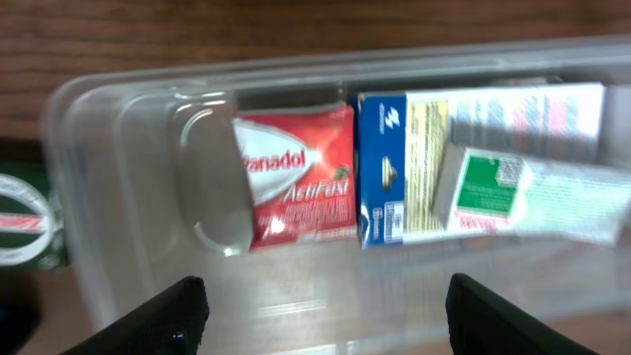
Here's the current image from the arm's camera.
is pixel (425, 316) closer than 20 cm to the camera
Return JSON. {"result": false}
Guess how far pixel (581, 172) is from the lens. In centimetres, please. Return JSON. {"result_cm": 19.0}
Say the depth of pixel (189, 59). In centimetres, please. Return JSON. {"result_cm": 20.6}
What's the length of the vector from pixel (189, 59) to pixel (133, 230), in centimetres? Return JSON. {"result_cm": 12.3}
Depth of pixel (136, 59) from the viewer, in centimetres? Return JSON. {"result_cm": 20.3}
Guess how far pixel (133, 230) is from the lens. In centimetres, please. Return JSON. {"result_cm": 22.6}
